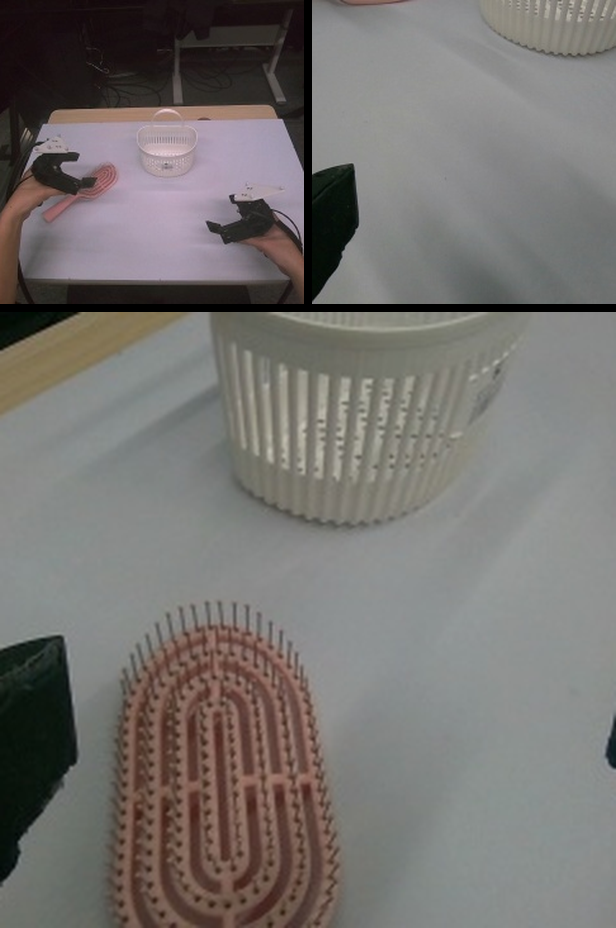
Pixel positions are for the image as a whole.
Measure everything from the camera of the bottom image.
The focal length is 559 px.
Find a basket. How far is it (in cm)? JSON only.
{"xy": [365, 418], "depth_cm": 22.4}
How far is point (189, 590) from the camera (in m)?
0.254
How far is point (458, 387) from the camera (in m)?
0.223
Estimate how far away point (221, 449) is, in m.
0.311
